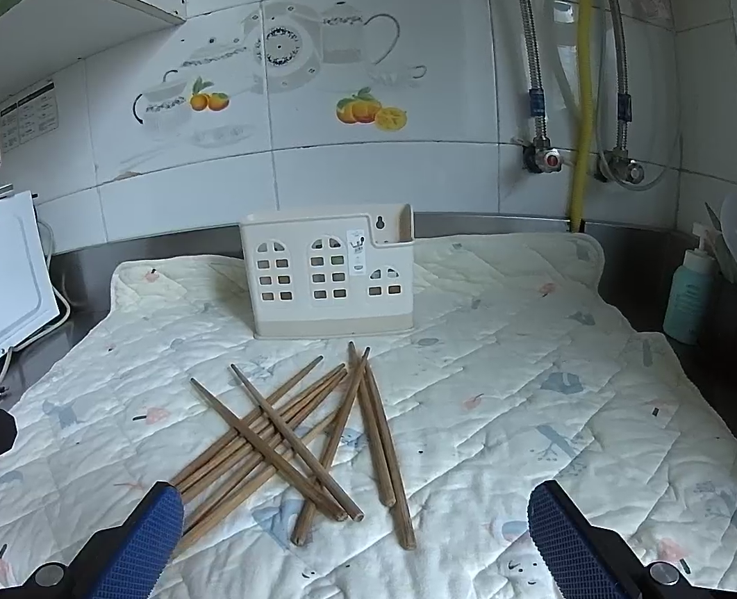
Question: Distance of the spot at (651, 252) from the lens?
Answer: 0.588 meters.

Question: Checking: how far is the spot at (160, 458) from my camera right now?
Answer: 0.298 meters.

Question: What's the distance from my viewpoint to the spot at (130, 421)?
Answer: 0.344 meters.

